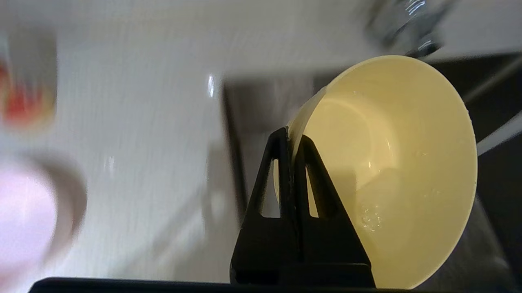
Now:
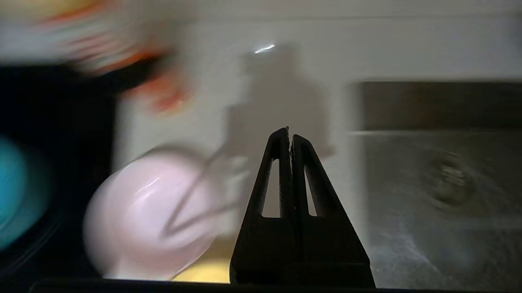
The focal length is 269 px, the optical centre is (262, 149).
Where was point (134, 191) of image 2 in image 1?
out of view
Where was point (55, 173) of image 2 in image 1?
out of view
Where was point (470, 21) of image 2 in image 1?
[317, 32]
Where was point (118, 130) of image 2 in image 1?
out of view
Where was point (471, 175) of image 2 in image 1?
hidden
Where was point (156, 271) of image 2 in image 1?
out of view
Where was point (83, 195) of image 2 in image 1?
out of view
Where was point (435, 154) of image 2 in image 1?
hidden
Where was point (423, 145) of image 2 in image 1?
hidden
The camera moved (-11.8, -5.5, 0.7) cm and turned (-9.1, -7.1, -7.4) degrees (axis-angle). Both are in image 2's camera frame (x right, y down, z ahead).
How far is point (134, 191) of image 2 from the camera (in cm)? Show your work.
Same point in image 1: out of view, so can't triangulate
Depth by eye ~ 30.7 cm
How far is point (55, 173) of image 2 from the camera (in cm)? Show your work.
Same point in image 1: out of view, so can't triangulate
Depth by eye ~ 31.5 cm
